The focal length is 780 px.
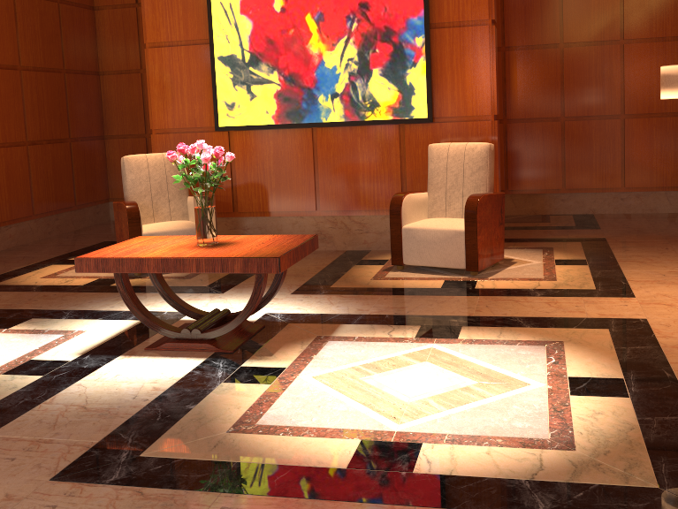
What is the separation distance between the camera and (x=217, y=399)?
3.56 meters

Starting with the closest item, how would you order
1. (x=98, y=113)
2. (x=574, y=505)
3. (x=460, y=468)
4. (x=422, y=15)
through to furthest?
(x=574, y=505), (x=460, y=468), (x=422, y=15), (x=98, y=113)

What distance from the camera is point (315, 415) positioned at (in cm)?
332

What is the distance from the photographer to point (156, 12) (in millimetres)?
7128

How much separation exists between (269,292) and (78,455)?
5.63ft

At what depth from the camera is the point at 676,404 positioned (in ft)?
10.6

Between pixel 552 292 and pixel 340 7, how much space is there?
10.3 feet

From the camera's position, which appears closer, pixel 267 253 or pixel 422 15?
pixel 267 253

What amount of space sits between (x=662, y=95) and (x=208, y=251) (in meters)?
2.78

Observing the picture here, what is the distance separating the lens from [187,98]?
721 centimetres

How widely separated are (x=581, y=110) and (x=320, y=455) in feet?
21.5

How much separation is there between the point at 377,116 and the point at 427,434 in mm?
4128

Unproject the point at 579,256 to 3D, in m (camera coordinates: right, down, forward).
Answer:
(1.95, 0.02, 6.33)

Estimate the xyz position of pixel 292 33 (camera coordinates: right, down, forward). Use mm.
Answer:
(-414, -1948, 6788)

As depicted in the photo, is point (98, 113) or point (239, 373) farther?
point (98, 113)

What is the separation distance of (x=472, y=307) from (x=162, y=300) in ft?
7.07

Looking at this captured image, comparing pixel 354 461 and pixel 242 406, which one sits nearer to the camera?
pixel 354 461

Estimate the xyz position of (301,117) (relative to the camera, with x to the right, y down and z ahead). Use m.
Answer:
(-0.33, -1.22, 6.91)

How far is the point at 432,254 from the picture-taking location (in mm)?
5919

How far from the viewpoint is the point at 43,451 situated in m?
3.11

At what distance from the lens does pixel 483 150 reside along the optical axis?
606 cm

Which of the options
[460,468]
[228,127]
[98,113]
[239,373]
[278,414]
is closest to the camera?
[460,468]

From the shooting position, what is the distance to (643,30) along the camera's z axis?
8126mm
